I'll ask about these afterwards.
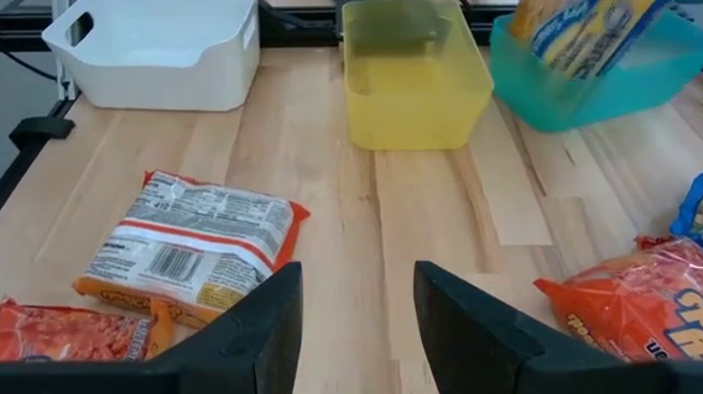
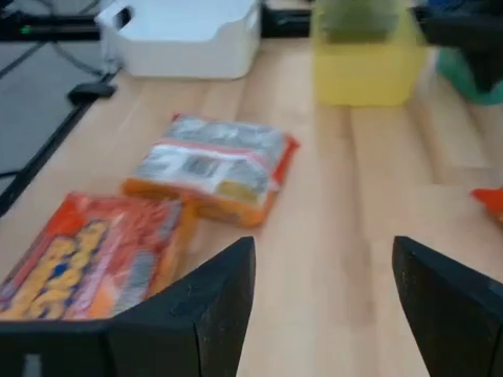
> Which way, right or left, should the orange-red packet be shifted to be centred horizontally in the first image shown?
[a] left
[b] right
b
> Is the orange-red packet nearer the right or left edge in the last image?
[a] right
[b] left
b
